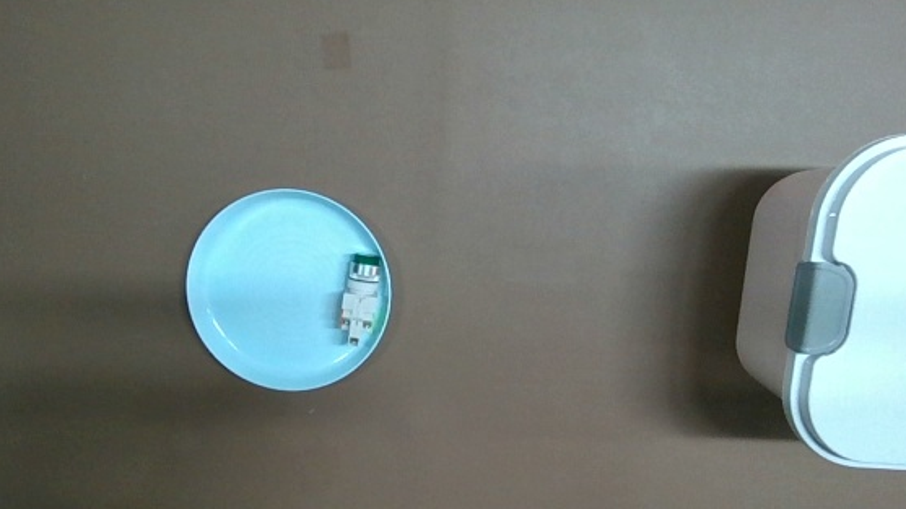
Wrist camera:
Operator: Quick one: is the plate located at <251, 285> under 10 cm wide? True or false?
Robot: false
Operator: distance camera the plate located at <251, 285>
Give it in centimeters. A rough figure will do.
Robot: 58 cm
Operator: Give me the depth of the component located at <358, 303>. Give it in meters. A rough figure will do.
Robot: 0.55 m
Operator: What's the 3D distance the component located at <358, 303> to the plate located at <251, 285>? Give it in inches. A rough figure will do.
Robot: 4 in
